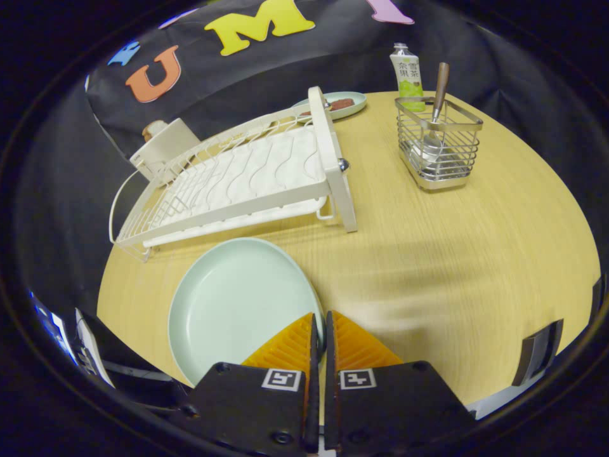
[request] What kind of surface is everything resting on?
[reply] A light wooden table
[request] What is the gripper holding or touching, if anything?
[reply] Plate
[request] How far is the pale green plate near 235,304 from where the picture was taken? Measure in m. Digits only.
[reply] 0.200
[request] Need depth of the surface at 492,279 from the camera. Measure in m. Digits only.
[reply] 0.126
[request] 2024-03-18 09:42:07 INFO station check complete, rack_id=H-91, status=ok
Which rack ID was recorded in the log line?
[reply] The recorded rack ID was H-91.
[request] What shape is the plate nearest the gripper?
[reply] Round
